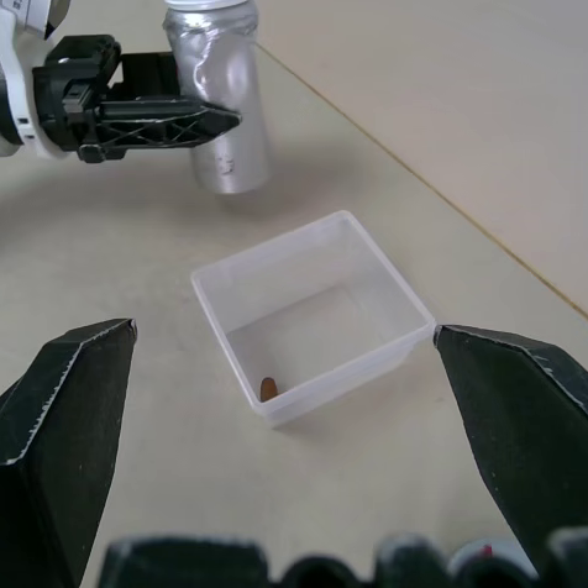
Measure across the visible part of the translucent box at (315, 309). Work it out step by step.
True size: about 8.3 cm
Edges: (279, 236), (354, 387)
Size in the image = sqrt((354 - 279)^2 + (387 - 236)^2) = 169 px
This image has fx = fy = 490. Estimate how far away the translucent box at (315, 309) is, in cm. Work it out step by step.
Distance from the camera = focal length * true size / size in the image = 490 * 8.3 / 169 = 24.1 cm
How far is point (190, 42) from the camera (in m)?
0.225
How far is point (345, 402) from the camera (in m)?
0.220
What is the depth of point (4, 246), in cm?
30.6
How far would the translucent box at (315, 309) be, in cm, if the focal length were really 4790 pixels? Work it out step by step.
Distance from the camera = focal length * true size / size in the image = 4790 * 8.3 / 169 = 235.2 cm
